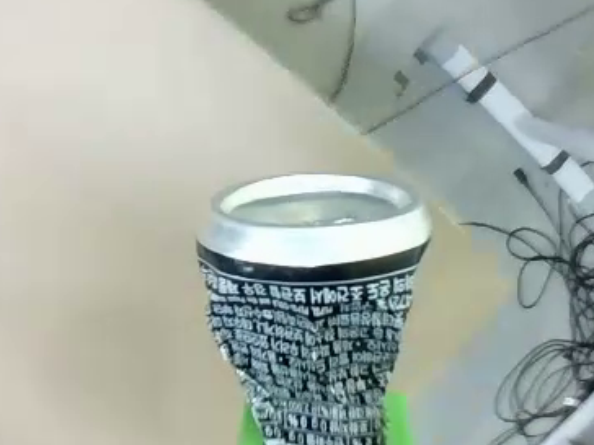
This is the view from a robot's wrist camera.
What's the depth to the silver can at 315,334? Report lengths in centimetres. Roughly 11.0 cm from the viewpoint.
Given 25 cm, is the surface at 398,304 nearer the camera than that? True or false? true
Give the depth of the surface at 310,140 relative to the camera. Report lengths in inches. Approximately 10.0 in.
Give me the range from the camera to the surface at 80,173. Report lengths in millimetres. It's 252 mm away.
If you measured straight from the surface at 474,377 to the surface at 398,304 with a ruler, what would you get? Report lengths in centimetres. Around 126.7 cm.
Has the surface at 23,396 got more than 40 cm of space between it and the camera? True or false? false
